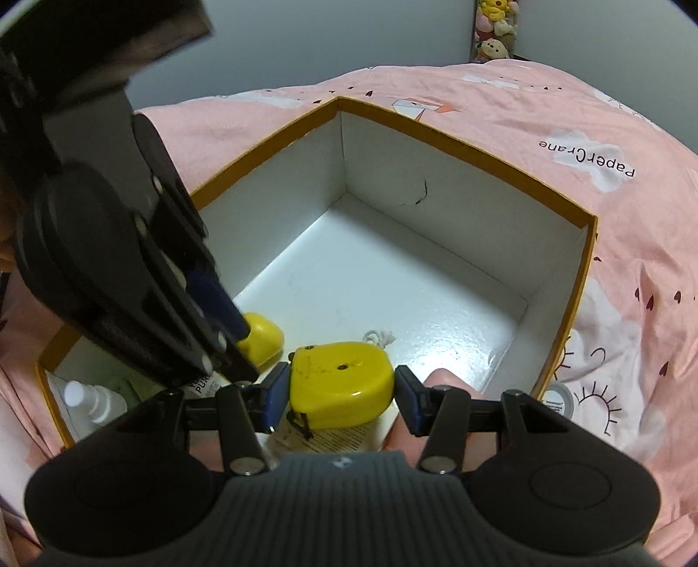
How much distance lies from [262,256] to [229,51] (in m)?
1.161

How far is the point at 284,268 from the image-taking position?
0.284 m

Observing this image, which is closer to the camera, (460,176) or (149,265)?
(149,265)

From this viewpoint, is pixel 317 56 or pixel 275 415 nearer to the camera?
pixel 275 415

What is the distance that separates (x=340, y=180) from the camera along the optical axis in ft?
0.992

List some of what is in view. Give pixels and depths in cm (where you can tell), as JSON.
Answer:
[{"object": "white cap", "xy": [94, 399], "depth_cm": 12.6}, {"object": "yellow tape measure", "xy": [343, 384], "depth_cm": 12.9}, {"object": "small round tin", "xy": [559, 399], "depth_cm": 18.9}, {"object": "white-lined box", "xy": [458, 244], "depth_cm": 26.9}, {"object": "pink bedspread", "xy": [611, 131]}]

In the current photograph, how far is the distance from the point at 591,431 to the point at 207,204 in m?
0.339

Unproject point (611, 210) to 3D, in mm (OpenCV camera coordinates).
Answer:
(355, -111, 319)

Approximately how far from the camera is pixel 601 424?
19.6 centimetres

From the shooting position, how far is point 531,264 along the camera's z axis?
0.226 metres

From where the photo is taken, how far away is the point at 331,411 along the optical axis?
124mm

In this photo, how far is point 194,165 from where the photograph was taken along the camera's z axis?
0.273m

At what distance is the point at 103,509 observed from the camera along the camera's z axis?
1.34 inches

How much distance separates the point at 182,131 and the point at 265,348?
0.243 meters

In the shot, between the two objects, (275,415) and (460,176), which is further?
(460,176)

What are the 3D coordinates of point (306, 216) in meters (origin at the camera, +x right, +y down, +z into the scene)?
(-0.034, -0.070, 0.294)

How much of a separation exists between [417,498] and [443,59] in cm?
206.9

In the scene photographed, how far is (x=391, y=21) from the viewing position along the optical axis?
1.157 metres
